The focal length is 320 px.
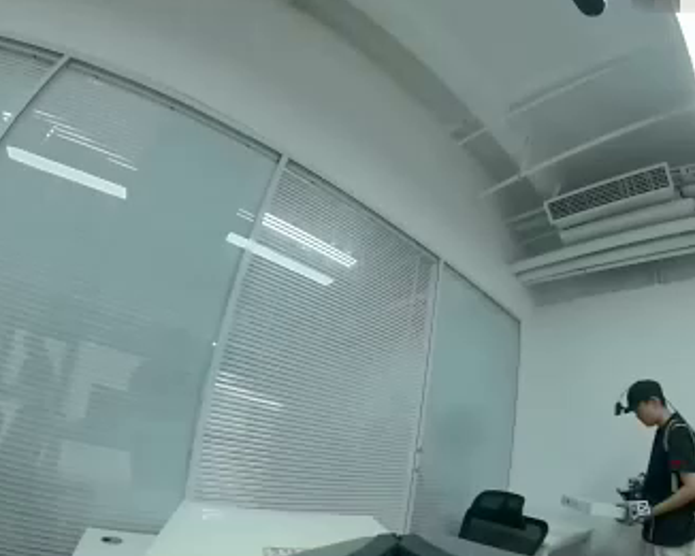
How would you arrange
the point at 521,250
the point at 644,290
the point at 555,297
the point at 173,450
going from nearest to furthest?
the point at 173,450
the point at 644,290
the point at 555,297
the point at 521,250

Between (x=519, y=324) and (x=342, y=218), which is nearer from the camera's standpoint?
(x=342, y=218)

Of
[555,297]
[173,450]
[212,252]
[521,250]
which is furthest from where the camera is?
[521,250]

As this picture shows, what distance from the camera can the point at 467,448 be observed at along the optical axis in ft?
5.332

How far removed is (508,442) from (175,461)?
206.0 cm

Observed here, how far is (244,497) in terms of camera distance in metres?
0.952

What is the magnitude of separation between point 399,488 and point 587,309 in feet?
6.555

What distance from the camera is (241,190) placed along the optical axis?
135.9 centimetres

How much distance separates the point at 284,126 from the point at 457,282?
4.264ft

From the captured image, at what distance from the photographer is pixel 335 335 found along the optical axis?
1.392 metres

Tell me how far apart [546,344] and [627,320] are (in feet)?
2.115

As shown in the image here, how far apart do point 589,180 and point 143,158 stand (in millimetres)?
2952

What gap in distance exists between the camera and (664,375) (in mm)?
1467

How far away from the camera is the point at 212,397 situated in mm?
1028

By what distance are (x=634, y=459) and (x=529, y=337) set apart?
1.213 m

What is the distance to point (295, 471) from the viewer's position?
42.65 inches

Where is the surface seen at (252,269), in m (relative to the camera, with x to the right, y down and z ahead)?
(-0.368, -0.041, 1.281)

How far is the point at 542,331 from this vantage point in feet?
7.463

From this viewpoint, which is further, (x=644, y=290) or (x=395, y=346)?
(x=644, y=290)

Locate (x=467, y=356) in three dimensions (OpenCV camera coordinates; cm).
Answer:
(74.2, 46.2, 184.9)

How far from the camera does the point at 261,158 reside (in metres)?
1.461

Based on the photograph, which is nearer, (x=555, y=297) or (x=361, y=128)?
(x=361, y=128)

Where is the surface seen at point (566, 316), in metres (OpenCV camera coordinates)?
(1.715, 0.213, 2.213)
